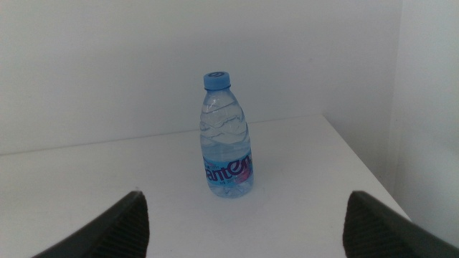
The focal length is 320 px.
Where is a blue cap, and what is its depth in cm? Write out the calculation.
Location: (217, 82)
Edges: (204, 80), (229, 80)
Size in the image = 229 - 204 = 25 px
True size ~ 3.0 cm
Distance from the camera = focal length * true size / size in the image = 320 * 3.0 / 25 = 38.4 cm
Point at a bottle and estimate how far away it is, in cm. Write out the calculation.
Location: (225, 139)
Edges: (215, 72), (233, 197)
Size in the image = sqrt((233 - 215)**2 + (197 - 72)**2) = 126 px
True size ~ 16.7 cm
Distance from the camera = focal length * true size / size in the image = 320 * 16.7 / 126 = 42.4 cm
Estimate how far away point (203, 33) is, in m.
0.580
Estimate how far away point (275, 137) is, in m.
0.592
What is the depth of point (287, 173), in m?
0.479
